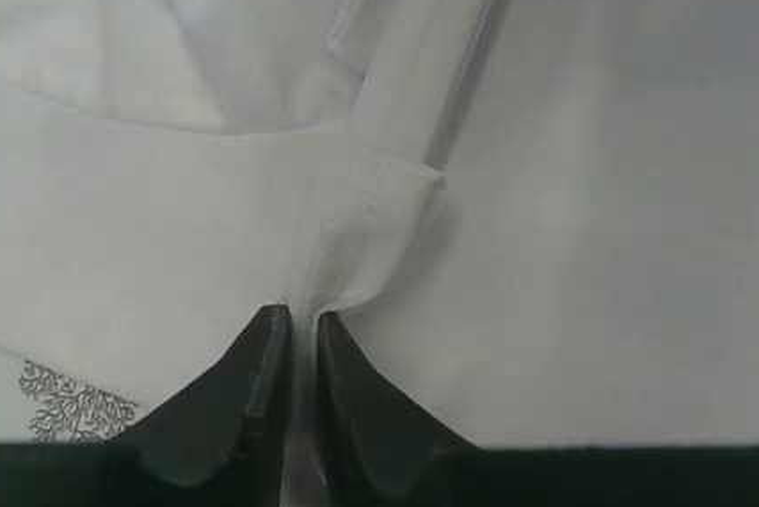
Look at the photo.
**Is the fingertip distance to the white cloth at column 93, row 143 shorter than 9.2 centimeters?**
no

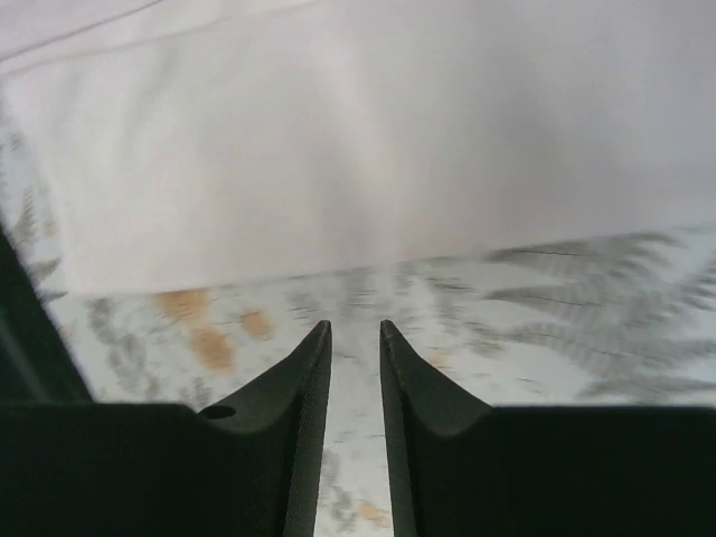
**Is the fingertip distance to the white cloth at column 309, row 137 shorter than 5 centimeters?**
no

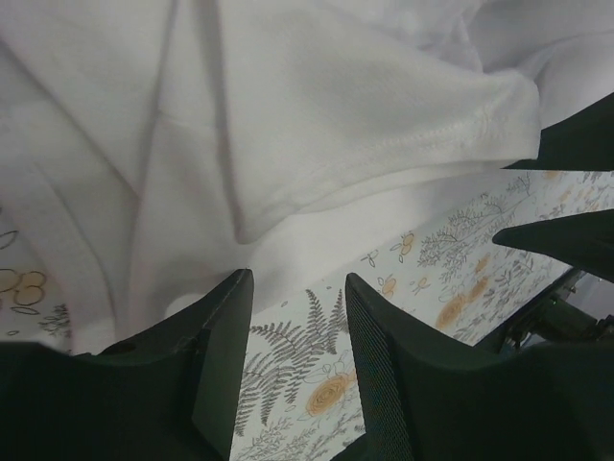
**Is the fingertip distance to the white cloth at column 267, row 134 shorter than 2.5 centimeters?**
no

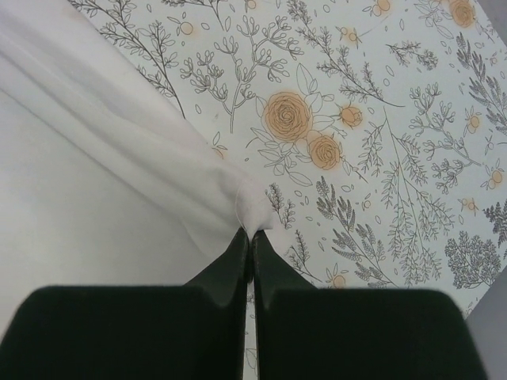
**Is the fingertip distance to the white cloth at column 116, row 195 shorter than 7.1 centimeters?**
no

